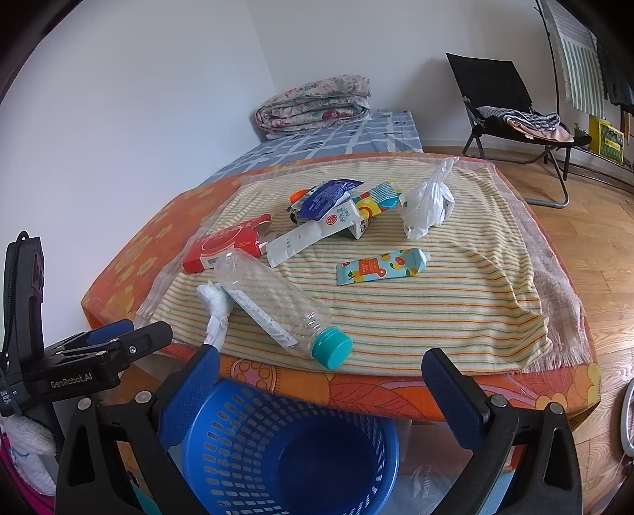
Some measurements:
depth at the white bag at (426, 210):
10.5 inches
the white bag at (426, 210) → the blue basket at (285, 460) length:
20.2 inches
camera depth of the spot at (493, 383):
6.3 inches
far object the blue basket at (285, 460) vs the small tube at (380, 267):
the blue basket
